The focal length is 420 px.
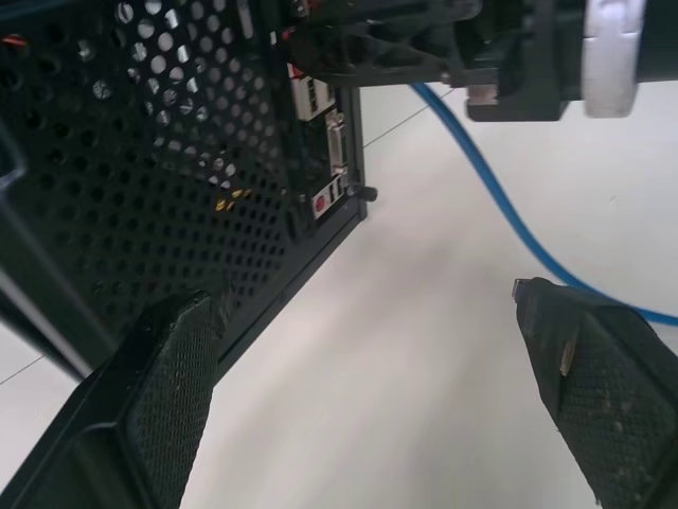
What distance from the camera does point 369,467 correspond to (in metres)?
0.173

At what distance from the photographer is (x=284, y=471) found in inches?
6.89

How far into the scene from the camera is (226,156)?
0.176 meters

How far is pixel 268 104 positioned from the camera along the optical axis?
18.7 cm

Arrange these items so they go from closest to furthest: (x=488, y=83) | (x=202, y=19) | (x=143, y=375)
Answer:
(x=143, y=375)
(x=488, y=83)
(x=202, y=19)

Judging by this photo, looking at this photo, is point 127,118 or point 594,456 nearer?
point 594,456

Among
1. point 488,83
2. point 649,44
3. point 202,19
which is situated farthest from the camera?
point 202,19

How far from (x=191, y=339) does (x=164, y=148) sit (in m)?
0.096

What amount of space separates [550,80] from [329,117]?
0.469ft

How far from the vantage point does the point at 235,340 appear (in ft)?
0.711

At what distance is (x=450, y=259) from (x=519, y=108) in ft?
0.505

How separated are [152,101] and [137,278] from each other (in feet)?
0.208

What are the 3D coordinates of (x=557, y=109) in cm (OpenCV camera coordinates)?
(5.8, -3.9, 10.9)

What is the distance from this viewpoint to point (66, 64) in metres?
0.110

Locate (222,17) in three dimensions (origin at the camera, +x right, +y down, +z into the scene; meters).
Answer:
(-0.042, -0.087, 0.149)

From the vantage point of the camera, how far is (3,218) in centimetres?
11.3

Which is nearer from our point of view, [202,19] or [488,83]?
[488,83]

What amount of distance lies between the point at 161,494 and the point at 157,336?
0.024 m

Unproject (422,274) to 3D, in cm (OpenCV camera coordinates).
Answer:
(5.0, 1.0, 25.5)

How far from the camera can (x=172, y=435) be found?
6.8cm

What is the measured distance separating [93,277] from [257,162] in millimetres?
87

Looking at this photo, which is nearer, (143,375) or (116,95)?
(143,375)

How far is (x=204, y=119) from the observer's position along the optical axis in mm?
160
